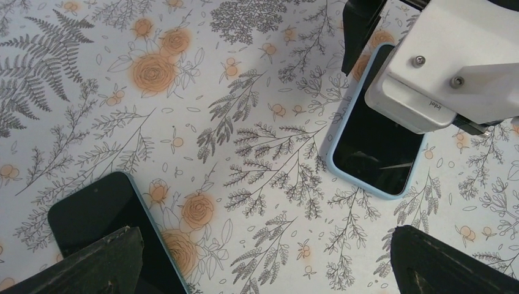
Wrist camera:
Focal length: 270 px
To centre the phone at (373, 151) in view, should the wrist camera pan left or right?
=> Right.
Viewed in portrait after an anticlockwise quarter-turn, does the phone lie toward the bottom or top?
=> Top.
